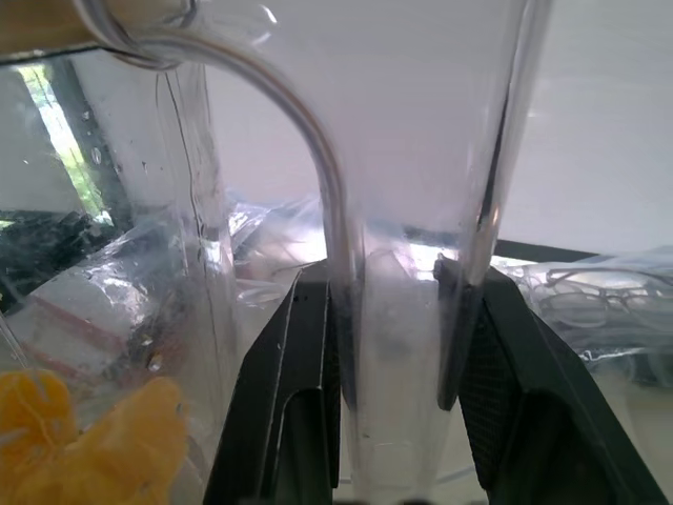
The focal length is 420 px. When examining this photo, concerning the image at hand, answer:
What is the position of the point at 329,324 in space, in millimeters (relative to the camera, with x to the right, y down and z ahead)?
(-1, 12, 69)

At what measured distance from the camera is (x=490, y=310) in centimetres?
6.9

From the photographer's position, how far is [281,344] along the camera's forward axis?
6.4cm

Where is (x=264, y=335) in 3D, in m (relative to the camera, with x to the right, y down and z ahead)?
(-0.011, 0.013, 0.066)

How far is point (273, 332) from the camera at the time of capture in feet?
0.216

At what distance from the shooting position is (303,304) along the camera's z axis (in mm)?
70

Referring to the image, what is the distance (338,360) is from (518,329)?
30mm

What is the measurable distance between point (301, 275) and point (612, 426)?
0.175 feet

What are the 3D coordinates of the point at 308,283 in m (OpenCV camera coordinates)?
(-0.004, 0.006, 0.074)

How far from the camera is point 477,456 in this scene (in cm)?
7.2

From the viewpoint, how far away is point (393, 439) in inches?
3.39

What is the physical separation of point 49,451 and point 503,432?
99mm

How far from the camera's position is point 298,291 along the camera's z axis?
7.2 centimetres

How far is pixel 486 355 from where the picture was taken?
6.7cm

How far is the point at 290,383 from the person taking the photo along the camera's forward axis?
0.060 meters
